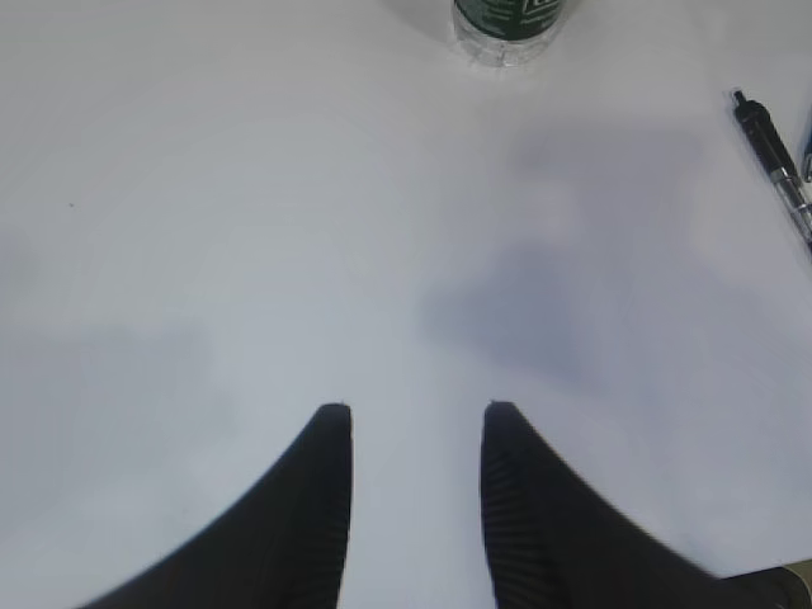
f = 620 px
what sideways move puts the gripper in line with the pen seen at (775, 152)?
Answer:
Right: 20.0 cm
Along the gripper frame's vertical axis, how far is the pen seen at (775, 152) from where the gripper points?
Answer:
Up: 1.5 cm
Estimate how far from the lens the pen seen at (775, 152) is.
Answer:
34.8 cm
